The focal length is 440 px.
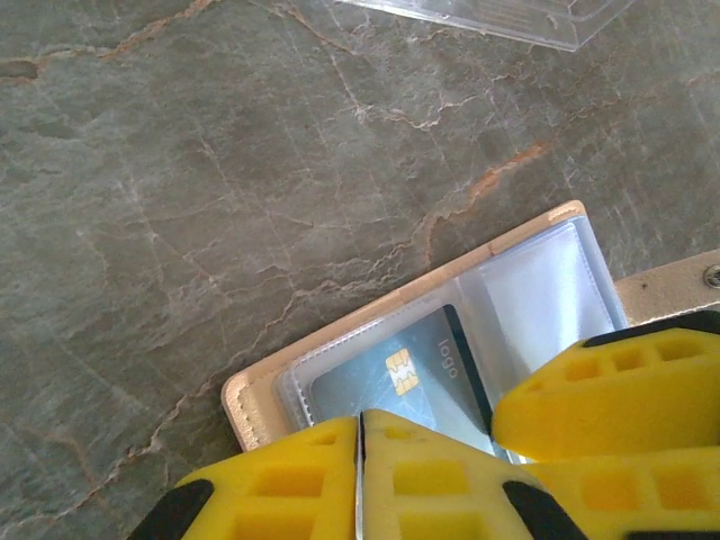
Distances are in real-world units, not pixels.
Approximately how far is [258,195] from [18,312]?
0.194 ft

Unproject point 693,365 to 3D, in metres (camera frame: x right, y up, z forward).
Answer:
(0.083, -0.023, 0.108)

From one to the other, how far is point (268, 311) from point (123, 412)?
4.0cm

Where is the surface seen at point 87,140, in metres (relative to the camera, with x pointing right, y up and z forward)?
(-0.061, 0.030, 0.100)

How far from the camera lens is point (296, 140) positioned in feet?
0.415

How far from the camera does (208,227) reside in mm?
111

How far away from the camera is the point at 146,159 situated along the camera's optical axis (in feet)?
0.347

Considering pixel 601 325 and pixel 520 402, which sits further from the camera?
pixel 601 325

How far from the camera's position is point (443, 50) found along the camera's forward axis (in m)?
0.162

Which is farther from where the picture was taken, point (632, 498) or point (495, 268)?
point (495, 268)

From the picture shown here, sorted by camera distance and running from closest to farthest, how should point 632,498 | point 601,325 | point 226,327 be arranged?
1. point 632,498
2. point 226,327
3. point 601,325

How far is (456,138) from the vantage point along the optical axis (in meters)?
0.159

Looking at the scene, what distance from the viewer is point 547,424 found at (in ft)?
0.413

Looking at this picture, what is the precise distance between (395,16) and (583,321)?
13.1cm

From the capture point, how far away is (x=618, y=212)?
0.204 metres

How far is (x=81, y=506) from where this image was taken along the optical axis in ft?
0.294

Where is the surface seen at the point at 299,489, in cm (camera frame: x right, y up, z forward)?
(-0.9, -3.6, 7.2)

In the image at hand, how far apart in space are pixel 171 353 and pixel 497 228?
0.385 feet

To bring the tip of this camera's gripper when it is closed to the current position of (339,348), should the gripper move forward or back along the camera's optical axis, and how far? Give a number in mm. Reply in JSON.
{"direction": "forward", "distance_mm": 25}

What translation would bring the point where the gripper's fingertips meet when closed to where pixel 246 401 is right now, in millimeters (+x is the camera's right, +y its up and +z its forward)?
(-27, 4, 12)

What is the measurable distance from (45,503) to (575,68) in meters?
0.246

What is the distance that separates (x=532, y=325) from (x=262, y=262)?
0.317 feet

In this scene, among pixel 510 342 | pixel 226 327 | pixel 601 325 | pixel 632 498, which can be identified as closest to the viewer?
pixel 632 498

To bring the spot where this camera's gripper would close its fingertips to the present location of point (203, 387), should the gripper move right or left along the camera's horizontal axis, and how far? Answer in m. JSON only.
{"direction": "left", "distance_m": 0.037}

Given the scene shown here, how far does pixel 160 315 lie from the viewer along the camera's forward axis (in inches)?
4.02

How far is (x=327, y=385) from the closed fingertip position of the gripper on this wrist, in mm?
23

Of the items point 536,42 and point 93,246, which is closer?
point 93,246
